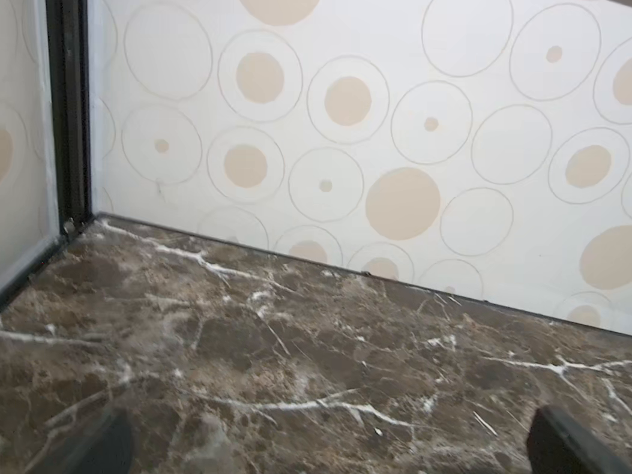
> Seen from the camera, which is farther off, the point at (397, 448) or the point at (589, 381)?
point at (589, 381)
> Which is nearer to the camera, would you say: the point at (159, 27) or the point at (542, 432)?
point at (542, 432)
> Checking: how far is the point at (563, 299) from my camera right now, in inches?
24.9
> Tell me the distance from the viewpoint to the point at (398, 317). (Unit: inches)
20.3
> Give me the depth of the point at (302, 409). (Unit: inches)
15.0
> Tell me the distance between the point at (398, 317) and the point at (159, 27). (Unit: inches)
17.2
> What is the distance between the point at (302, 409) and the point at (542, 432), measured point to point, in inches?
12.3
